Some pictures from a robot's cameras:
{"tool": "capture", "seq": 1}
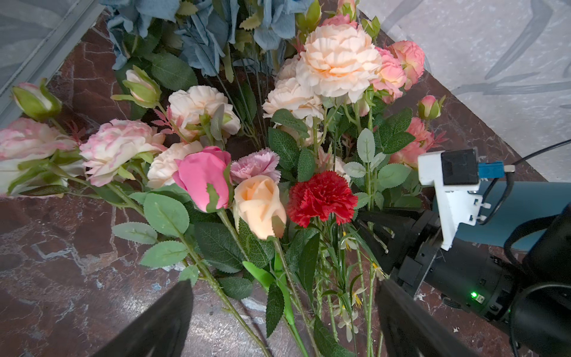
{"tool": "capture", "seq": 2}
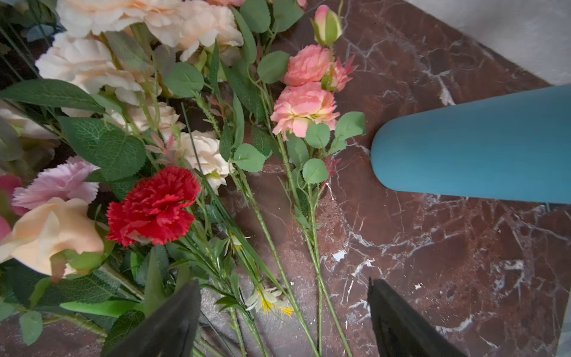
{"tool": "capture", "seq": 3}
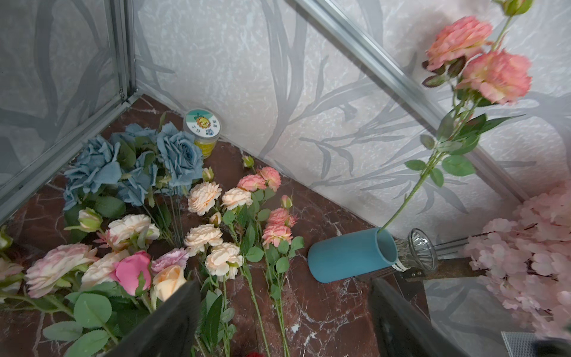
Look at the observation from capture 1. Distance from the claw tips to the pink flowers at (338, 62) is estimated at 16.6 cm.
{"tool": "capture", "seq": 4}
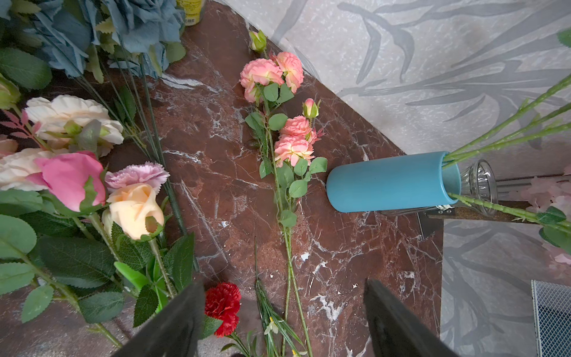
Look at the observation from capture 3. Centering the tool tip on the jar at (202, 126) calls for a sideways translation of 18.8 cm left.
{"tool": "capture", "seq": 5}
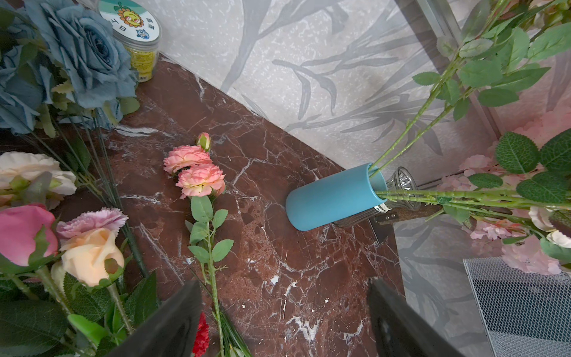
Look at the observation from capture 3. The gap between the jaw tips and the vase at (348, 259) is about 39.2 cm.
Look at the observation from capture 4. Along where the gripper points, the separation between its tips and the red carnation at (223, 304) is 10.5 cm.
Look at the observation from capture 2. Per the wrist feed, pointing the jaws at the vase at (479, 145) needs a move up.
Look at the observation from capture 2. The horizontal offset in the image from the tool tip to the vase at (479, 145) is 16.3 cm right.
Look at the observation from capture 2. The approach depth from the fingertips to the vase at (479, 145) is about 9.7 cm.
